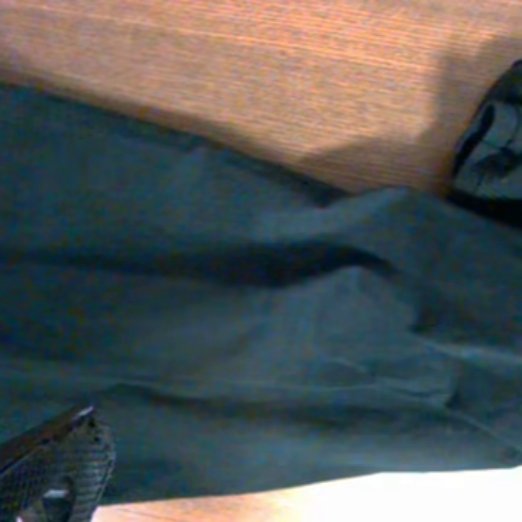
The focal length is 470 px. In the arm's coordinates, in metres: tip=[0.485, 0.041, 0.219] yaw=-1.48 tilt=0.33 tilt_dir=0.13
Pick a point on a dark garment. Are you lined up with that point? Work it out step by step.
Dark garment: at (306, 334)
Where the gripper would land: (327, 283)
Offset right in the picture: about -0.013 m
Offset up in the picture: about -0.037 m
Picture right, in the arm's axes = (cos(yaw), sin(yaw)) = (cos(-1.48), sin(-1.48)) = (0.091, -0.996)
Picture up, in the arm's axes = (-sin(yaw), cos(yaw)) = (0.996, 0.091)
Move = offset right * picture right + offset up * picture up = -0.013 * (0.091, -0.996) + (-0.037) * (0.996, 0.091) = (-0.038, 0.010) m
Goal = tip + move = (0.485, 0.041) + (-0.038, 0.010) = (0.447, 0.051) m
Length of the move = sqrt((-0.038)^2 + 0.010^2) = 0.039 m
Lined up (within 0.02 m)? 0.039 >= 0.02, so no
